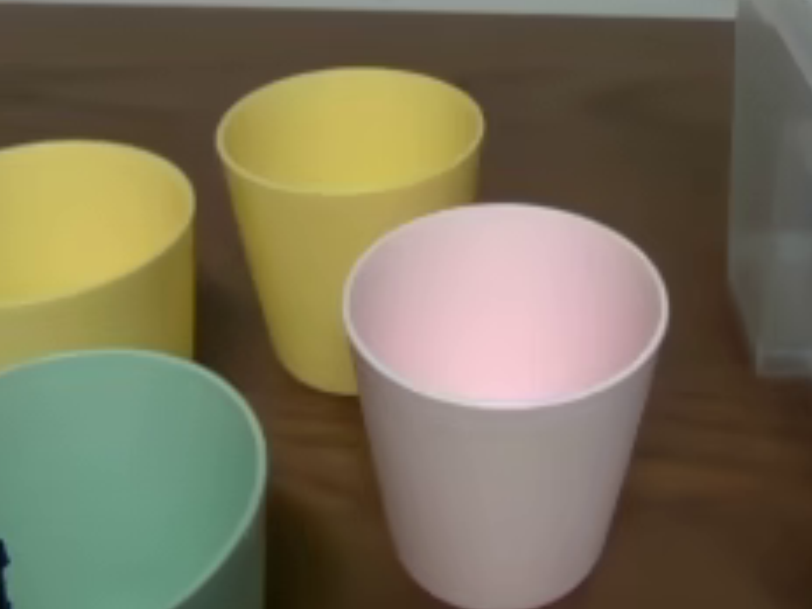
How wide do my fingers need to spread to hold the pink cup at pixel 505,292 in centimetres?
~6.5 cm
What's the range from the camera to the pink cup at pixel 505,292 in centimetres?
~30.3 cm
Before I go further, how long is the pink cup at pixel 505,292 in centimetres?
~9.9 cm
